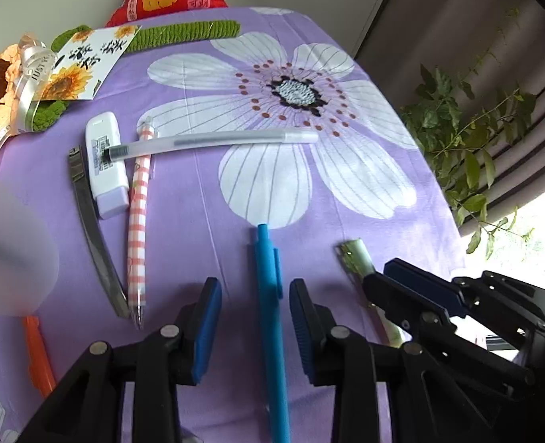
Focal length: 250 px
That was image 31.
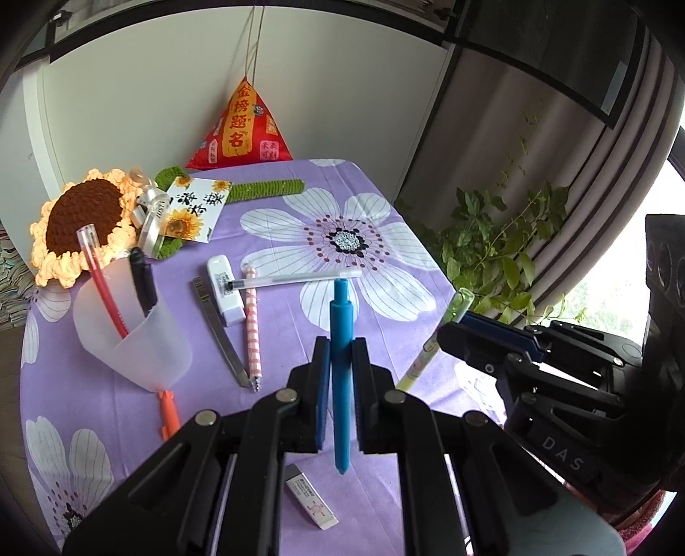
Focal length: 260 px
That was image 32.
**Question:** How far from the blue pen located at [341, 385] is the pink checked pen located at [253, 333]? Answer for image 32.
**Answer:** 5.1 inches

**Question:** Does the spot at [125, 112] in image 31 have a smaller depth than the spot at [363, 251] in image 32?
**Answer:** yes

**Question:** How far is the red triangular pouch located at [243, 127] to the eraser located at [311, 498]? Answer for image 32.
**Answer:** 21.1 inches

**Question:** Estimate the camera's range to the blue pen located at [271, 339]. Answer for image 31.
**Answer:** 4.6 inches

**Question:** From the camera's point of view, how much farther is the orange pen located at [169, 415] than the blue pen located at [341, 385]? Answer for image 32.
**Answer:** 1.4 inches

